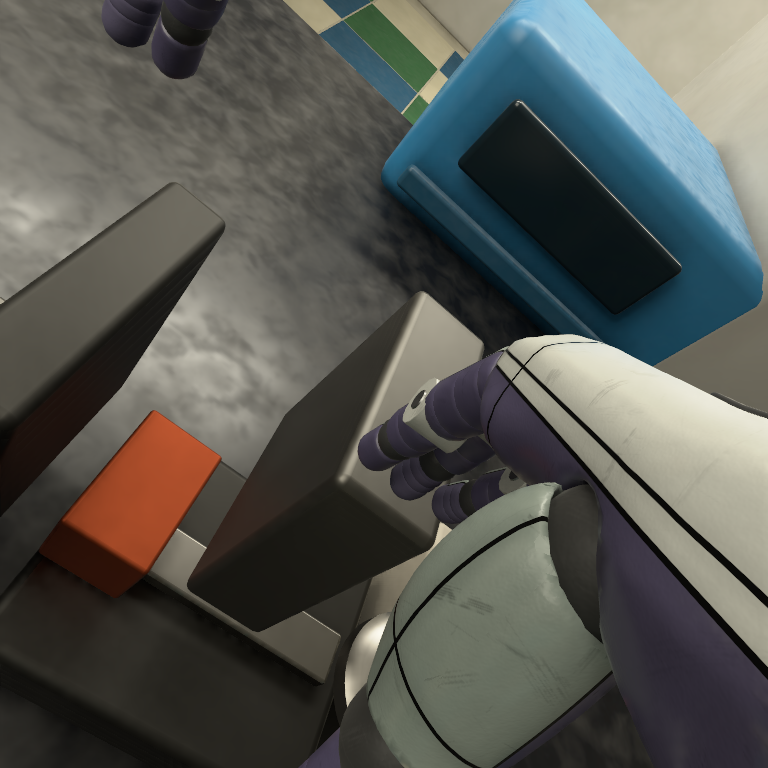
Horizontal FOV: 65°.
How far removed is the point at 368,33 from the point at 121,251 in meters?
3.956

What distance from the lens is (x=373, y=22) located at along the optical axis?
3811 millimetres

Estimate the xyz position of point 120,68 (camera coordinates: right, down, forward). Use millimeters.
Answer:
(-334, -400, 765)

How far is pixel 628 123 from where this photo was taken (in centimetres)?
88.7

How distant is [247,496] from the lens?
0.332 meters

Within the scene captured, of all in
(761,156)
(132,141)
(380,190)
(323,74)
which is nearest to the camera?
(132,141)

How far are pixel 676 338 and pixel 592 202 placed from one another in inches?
12.31

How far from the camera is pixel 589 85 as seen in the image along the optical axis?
862mm

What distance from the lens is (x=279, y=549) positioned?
263 millimetres

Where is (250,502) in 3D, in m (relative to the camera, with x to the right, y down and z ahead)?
(-0.070, 0.062, 0.315)

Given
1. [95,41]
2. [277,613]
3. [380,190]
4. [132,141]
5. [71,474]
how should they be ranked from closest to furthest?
[277,613] < [71,474] < [132,141] < [95,41] < [380,190]

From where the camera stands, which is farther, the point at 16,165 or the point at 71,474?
the point at 16,165

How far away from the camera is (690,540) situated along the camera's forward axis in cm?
6.2

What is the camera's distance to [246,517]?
0.300m

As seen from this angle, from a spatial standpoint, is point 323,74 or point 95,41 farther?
point 323,74

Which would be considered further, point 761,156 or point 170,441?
point 761,156

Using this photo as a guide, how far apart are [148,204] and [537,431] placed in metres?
0.287

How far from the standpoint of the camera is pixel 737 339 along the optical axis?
1.021 metres

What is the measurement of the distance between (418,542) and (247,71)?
929 mm

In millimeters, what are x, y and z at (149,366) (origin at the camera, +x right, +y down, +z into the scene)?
(-224, -17, 576)

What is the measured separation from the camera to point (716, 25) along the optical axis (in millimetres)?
4198

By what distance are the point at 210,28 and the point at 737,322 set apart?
1.049 metres

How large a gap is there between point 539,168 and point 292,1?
3.005 metres
